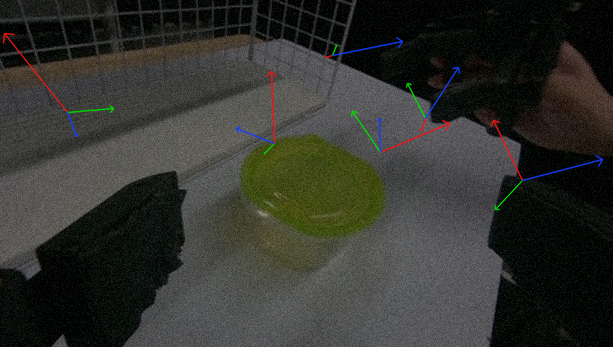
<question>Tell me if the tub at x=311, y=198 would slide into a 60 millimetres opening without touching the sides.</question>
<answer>No</answer>
